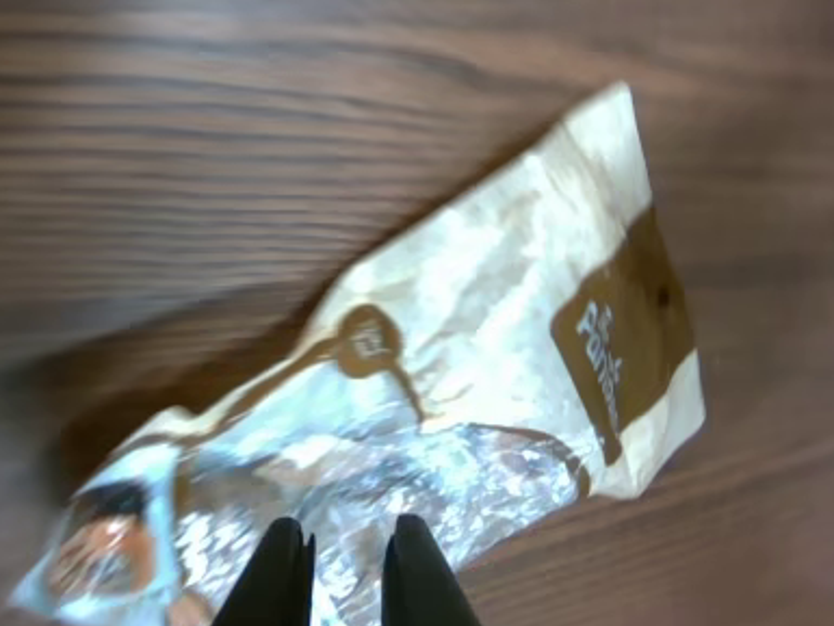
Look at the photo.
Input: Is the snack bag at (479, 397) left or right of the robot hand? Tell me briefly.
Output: Right, as far as I can tell.
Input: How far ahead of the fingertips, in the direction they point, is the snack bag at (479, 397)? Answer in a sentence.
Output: It's 11.2cm.
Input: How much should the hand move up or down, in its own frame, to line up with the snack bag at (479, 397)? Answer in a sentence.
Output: The gripper should go 4.8cm down.
